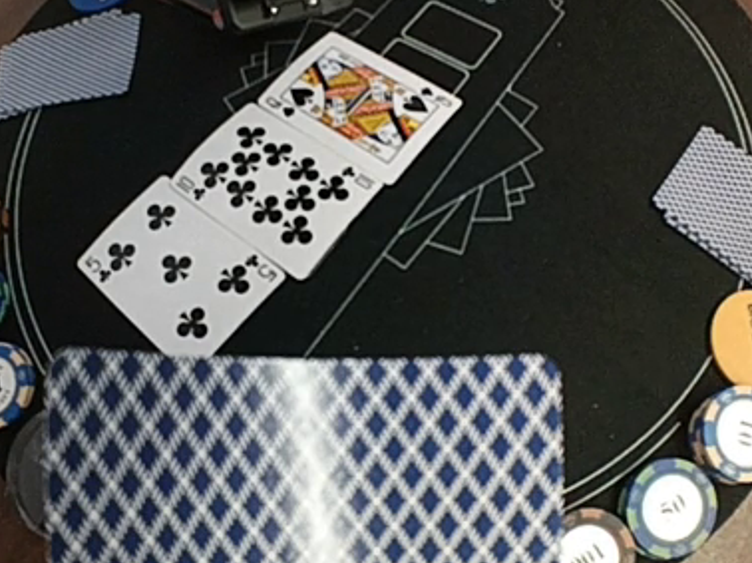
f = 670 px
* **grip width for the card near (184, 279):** 5.9 cm
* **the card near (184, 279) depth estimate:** 29.7 cm
